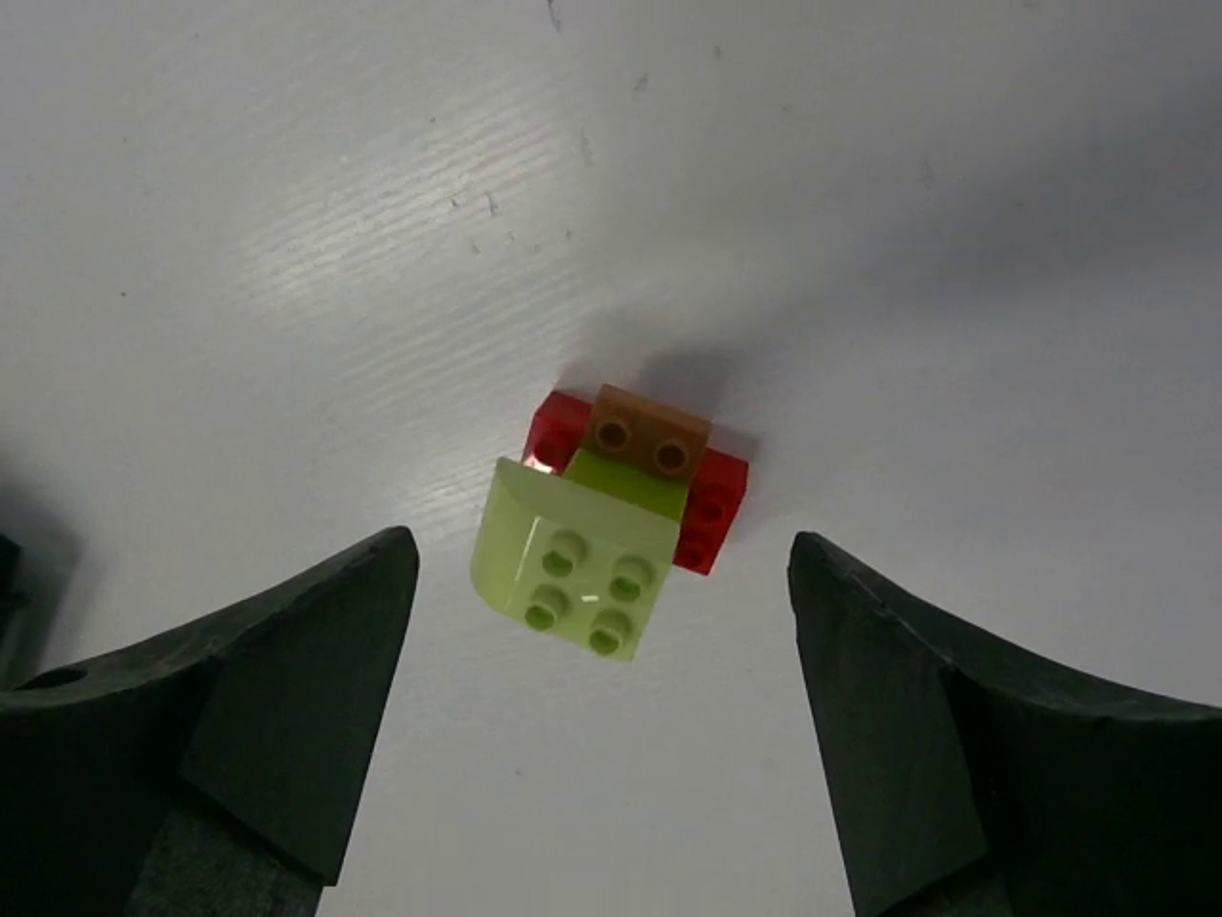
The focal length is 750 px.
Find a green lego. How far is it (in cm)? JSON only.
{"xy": [569, 558], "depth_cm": 17.2}
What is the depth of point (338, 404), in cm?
24.3
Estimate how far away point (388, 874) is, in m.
0.346
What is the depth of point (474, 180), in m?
0.204
